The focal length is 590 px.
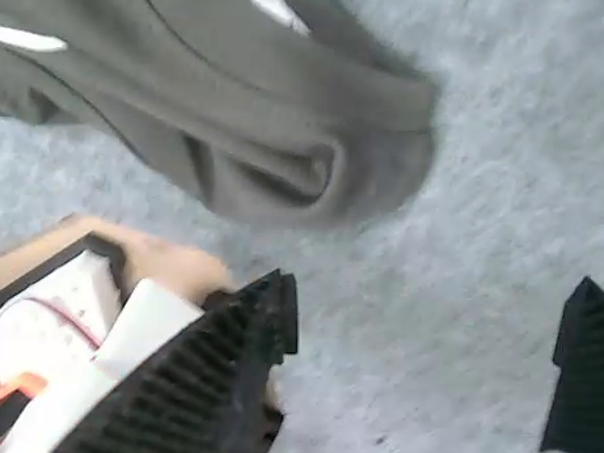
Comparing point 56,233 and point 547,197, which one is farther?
point 56,233

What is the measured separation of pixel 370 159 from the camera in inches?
7.82

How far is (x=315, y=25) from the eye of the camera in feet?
0.586

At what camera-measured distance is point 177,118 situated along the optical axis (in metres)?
0.199

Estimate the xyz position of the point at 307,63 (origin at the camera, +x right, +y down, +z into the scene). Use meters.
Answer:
(0.002, -0.051, 0.185)

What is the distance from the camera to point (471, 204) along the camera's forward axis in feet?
0.667

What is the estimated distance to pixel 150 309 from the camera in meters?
0.198

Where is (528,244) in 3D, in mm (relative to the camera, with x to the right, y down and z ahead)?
(81, 6, 209)

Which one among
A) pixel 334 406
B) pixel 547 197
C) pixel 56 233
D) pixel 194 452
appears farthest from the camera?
pixel 334 406

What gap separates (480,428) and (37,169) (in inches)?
8.10

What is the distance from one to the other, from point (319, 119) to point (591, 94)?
8.5 cm

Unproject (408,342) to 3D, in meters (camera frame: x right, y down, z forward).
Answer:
(0.042, 0.046, 0.237)

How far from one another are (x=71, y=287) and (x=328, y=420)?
0.400ft

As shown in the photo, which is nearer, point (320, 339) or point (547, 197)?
point (547, 197)

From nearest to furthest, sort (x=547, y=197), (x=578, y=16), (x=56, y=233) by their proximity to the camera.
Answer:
1. (x=578, y=16)
2. (x=547, y=197)
3. (x=56, y=233)

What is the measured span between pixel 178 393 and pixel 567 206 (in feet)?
0.509

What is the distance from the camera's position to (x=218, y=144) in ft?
0.664

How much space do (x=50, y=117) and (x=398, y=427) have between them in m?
0.187

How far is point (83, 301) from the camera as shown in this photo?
0.225m

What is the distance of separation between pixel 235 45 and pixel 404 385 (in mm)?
153

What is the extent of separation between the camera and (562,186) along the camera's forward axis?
19.7 cm

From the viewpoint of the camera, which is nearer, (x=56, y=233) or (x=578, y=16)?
(x=578, y=16)

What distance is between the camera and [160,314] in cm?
19.9
